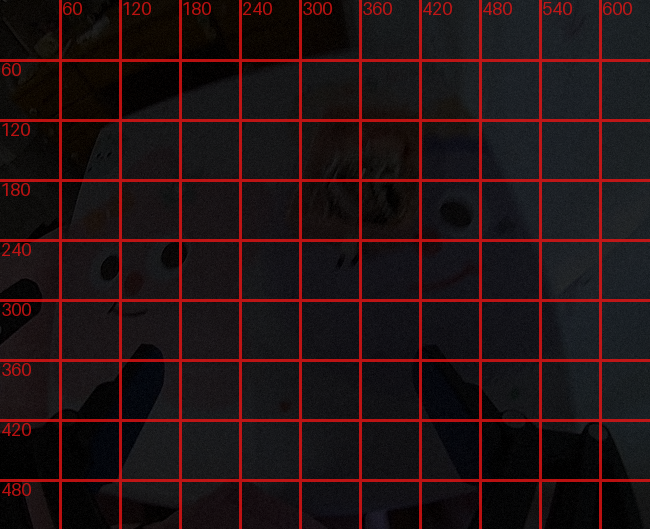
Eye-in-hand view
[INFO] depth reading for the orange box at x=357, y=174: 0.36 metres.
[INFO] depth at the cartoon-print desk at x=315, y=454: 0.29 metres.
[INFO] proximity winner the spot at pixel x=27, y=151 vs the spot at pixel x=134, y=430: The spot at pixel x=134, y=430.
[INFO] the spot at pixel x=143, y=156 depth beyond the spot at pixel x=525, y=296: 0.17 metres.
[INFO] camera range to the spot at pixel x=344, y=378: 0.32 metres.
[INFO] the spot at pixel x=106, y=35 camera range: 0.68 metres.
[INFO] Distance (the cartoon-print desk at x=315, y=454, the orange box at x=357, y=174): 0.30 metres.
